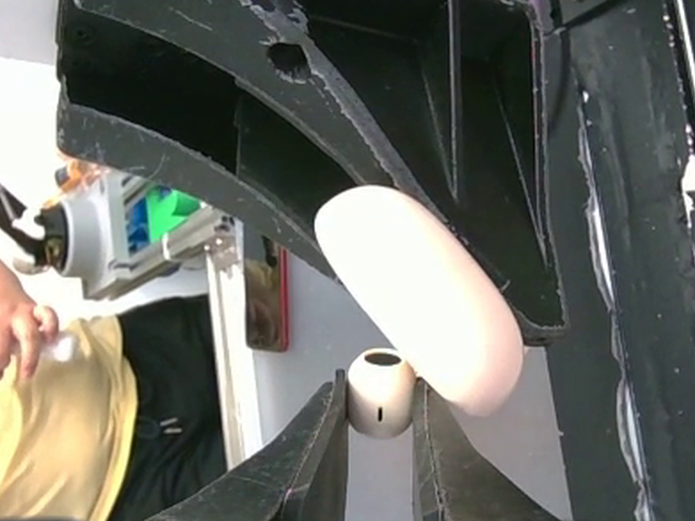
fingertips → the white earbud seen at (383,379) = 0.012 m
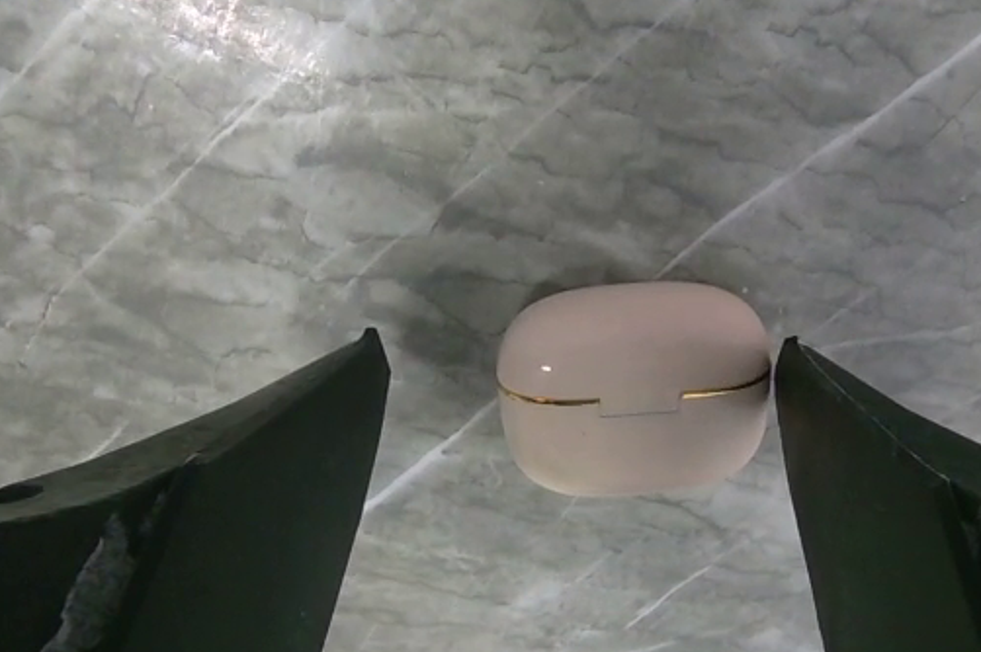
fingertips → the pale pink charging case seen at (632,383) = 0.014 m
